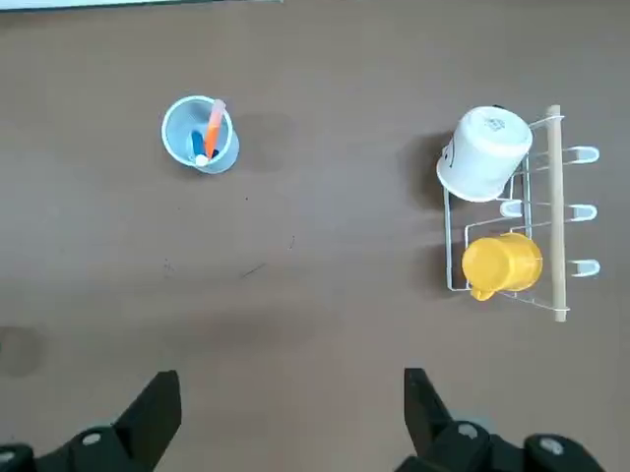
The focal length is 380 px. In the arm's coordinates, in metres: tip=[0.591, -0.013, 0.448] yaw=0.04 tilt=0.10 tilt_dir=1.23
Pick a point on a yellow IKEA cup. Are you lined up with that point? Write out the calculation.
Yellow IKEA cup: at (506, 261)
Spot straight below the gripper: (301, 265)
Offset right in the picture ≈ 0.237 m
Offset up in the picture ≈ 0.019 m
Picture right, in the arm's axes = (cos(yaw), sin(yaw)) = (cos(0.04), sin(0.04)) = (0.999, 0.040)
Picture up, in the arm's axes = (-sin(yaw), cos(yaw)) = (-0.040, 0.999)
Move = offset right × picture right + offset up × picture up = 0.237 × (0.999, 0.040) + 0.019 × (-0.040, 0.999) = (0.236, 0.028) m
Goal = tip + move = (0.591, -0.013) + (0.236, 0.028) = (0.827, 0.015) m
Distance to move = √(0.236² + 0.028²) = 0.238 m
Lined up (within 0.02 m)? 0.238 ≥ 0.02, so no
